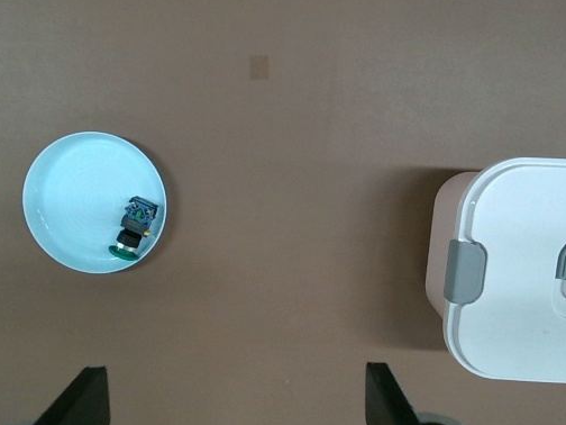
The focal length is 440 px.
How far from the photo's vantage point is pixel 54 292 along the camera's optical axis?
58.5 cm

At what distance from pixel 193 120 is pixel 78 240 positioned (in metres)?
0.22

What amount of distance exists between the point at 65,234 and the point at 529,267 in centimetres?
55.9

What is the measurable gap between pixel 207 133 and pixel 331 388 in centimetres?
39.7

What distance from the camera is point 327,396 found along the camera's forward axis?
0.63 meters

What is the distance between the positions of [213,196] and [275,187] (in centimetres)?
8.3

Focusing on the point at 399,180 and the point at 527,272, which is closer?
the point at 527,272

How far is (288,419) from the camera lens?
630mm

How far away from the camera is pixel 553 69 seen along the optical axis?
0.57 meters

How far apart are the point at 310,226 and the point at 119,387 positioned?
0.35 m

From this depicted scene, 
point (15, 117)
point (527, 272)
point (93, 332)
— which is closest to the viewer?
point (527, 272)

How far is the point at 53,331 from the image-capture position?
593 millimetres

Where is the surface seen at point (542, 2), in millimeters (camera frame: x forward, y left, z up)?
(560, -332, 268)

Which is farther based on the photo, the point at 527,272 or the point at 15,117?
the point at 15,117

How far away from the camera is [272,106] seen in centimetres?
56.2

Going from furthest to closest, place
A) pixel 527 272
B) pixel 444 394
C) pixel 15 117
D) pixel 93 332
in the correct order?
pixel 444 394 > pixel 93 332 > pixel 15 117 > pixel 527 272

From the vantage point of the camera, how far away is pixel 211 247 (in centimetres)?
58.7

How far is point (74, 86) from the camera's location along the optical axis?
546 mm

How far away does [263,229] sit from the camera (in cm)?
58.6

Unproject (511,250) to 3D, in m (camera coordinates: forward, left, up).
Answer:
(0.452, -0.233, -0.038)

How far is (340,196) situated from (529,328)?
261mm

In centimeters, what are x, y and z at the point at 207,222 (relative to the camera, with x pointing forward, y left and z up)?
(58.1, 10.2, -1.3)

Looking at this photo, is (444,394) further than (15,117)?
Yes
